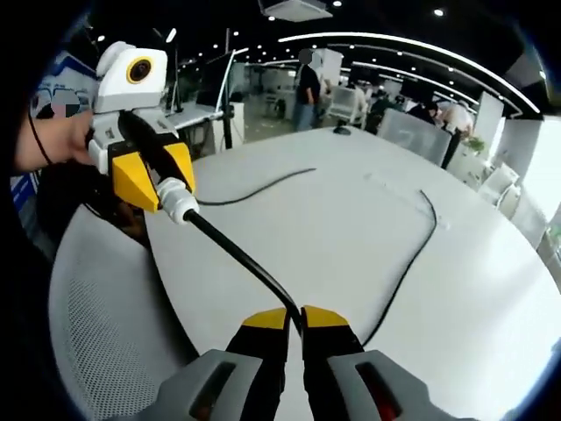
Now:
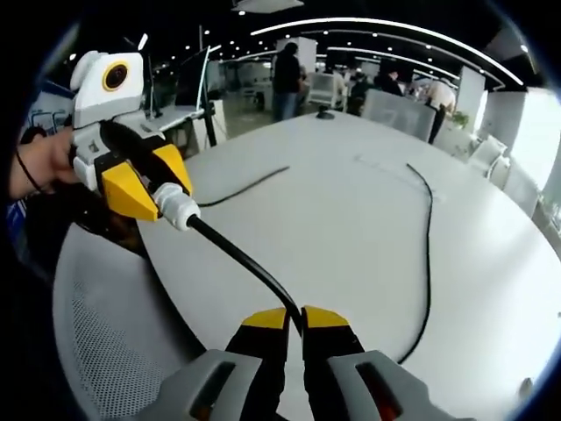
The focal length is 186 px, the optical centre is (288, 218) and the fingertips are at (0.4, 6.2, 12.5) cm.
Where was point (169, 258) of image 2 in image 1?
[170, 252]
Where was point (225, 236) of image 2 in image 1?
[227, 237]
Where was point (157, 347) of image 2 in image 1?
[152, 346]
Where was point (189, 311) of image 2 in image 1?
[185, 310]
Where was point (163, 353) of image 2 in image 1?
[158, 354]
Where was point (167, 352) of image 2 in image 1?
[162, 353]
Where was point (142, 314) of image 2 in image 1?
[138, 303]
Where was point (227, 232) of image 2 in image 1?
[229, 234]
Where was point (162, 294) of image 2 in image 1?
[159, 287]
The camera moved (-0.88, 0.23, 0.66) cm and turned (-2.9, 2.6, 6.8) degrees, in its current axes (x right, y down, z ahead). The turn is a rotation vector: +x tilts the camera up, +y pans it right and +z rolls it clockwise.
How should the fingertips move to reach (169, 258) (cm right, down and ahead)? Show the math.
Same point in image 1: (170, 252)
Lens distortion: too large to triangulate
Depth ~ 28.0 cm
Right of the camera ~ -21.4 cm
Down from the camera ~ 7.2 cm
From the fingertips = (right, down, depth) - fingertips = (-21.4, 7.2, 28.0) - (0.4, 6.2, 12.5) = (-21.8, 1.0, 15.5) cm
Between the fingers? no
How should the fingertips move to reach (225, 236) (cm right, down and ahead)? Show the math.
Same point in image 1: (227, 237)
Lens distortion: small
Without the rotation = (227, 237) rotated by (2.9, -2.6, -6.8) degrees = (220, 235)
Disparity in x = 220 - 225 = -5 px, too small to triangulate
Depth ~ 31.9 cm
Right of the camera ~ -11.3 cm
Down from the camera ~ 3.2 cm
From the fingertips = (right, down, depth) - fingertips = (-11.3, 3.2, 31.9) - (0.4, 6.2, 12.5) = (-11.7, -3.0, 19.4) cm
Between the fingers? no
